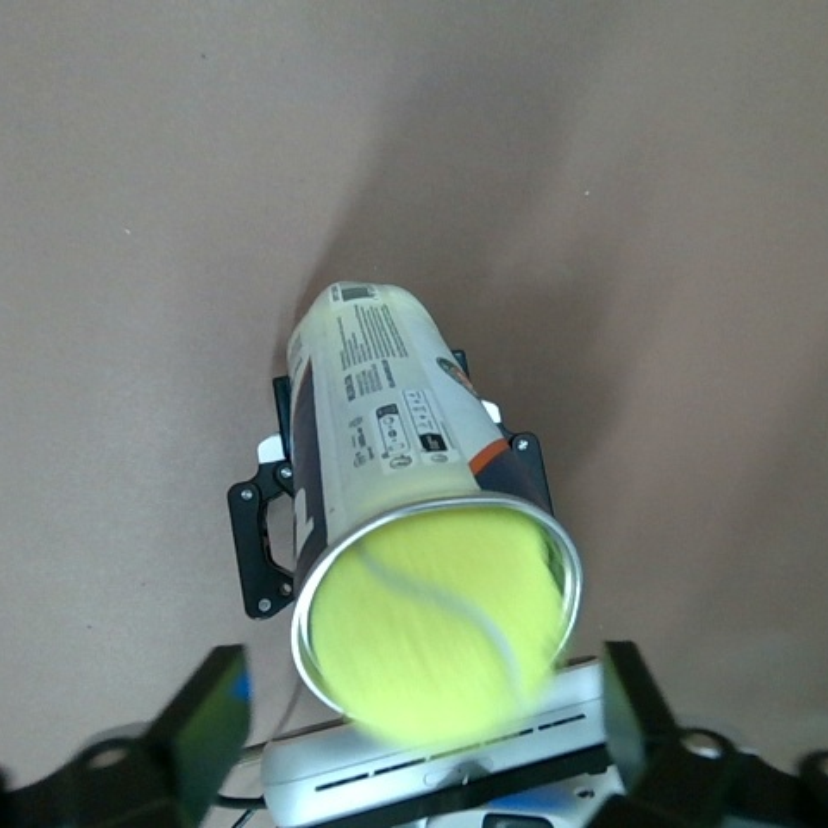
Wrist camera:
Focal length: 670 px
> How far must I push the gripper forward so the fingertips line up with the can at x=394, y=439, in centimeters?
Roughly 1.9 cm
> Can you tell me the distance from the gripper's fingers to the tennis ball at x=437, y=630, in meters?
Roughly 0.015 m
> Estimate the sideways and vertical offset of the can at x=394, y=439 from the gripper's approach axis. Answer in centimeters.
0.9 cm left, 5.2 cm up
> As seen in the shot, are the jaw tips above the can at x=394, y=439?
No
